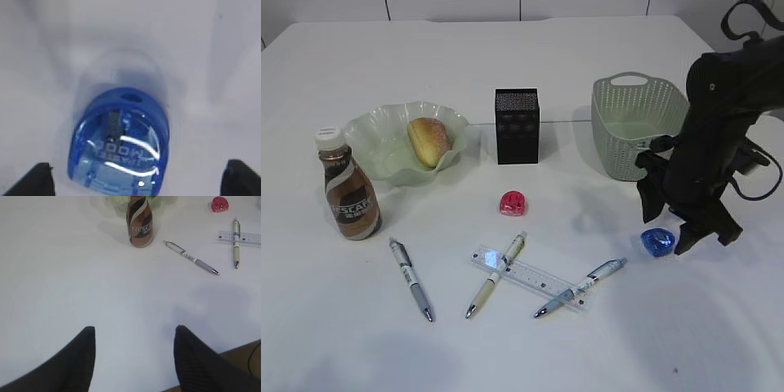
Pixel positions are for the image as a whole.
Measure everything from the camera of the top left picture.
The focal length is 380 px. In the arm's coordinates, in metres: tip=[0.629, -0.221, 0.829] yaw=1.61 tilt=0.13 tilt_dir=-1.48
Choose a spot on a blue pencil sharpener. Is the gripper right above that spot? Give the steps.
Blue pencil sharpener: at (119, 143)
Going straight down, the gripper lands at: (138, 147)
Offset right in the image ~ -0.007 m
Offset up in the image ~ 0.001 m
Image right, in the arm's axes = (cos(yaw), sin(yaw)) = (cos(1.61), sin(1.61)) = (-0.039, 0.999)
Image up, in the arm's axes = (-sin(yaw), cos(yaw)) = (-0.999, -0.039)
Move = offset right * image right + offset up * image up = -0.007 * (-0.039, 0.999) + 0.001 * (-0.999, -0.039) = (-0.001, -0.007) m
New position = tip + move = (0.629, -0.221) + (-0.001, -0.007) = (0.628, -0.228) m
Length of the move = sqrt((-0.001)**2 + (-0.007)**2) = 0.007 m
Lined up (within 0.02 m)? 0.007 < 0.02, so yes
